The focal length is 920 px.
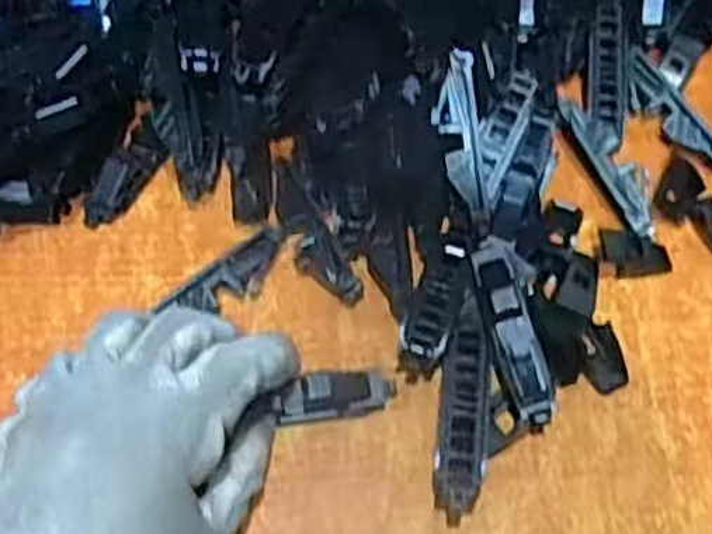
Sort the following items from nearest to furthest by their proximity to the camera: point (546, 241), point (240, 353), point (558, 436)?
point (240, 353) → point (558, 436) → point (546, 241)

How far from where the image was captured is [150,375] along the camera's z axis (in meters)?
0.32

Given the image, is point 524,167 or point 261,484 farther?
point 524,167

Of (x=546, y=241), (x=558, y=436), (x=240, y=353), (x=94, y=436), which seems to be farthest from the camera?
(x=546, y=241)

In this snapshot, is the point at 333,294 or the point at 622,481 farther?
the point at 333,294

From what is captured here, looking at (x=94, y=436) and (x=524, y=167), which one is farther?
(x=524, y=167)

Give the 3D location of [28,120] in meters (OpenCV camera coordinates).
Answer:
(-0.146, -0.065, 0.416)

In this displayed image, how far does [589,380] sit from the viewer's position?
1.305 ft

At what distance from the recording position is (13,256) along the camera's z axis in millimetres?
423

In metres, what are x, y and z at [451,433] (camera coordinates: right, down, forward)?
(0.037, 0.065, 0.361)

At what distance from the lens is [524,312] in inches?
15.33

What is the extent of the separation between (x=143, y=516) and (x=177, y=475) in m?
0.02

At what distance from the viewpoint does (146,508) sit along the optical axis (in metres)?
0.30

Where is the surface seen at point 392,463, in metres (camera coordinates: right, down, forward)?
(0.015, 0.080, 0.376)

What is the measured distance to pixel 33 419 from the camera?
325 mm

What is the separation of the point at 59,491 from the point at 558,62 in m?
0.32

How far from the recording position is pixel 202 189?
1.425ft

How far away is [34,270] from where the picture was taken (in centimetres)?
41.8

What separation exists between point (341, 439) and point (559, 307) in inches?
4.36

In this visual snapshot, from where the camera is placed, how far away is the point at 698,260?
43.6 cm

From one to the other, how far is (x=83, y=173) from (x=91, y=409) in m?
0.15

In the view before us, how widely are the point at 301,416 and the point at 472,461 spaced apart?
7.3 centimetres

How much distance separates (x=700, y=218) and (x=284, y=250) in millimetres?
202
